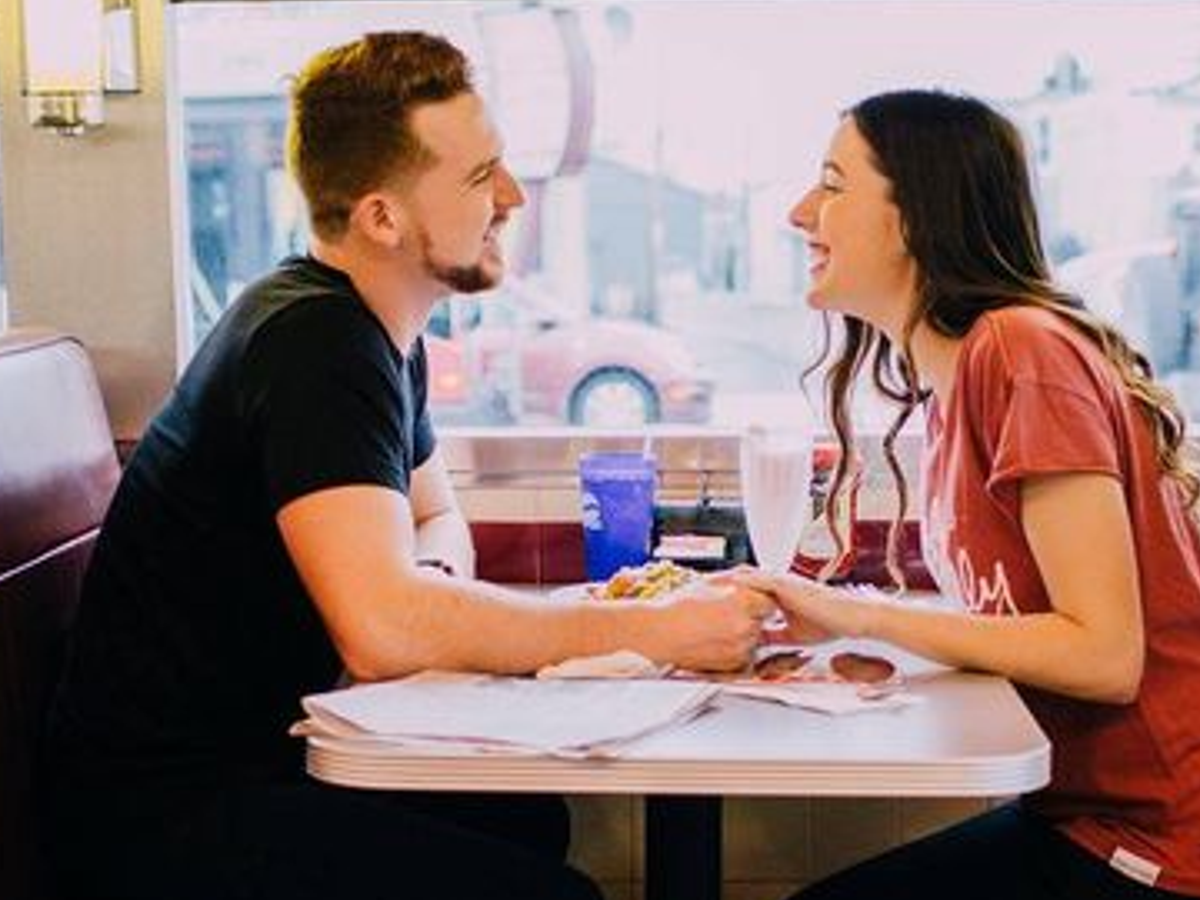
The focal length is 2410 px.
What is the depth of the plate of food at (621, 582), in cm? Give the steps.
Endpoints: (564, 600), (691, 568)
Physical size ≈ 14.8 cm
Apparent size = √((691 − 564)² + (600 − 568)²) = 131 px
Distance from the camera = focal length × physical size / apparent size = 2410 × 14.8 / 131 = 272.3 cm
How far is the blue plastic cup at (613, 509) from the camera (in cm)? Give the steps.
Endpoints: (608, 451), (608, 580)
Physical size ≈ 16.6 cm
Apparent size = 580 − 451 = 129 px
Distance from the camera = focal length × physical size / apparent size = 2410 × 16.6 / 129 = 310.1 cm
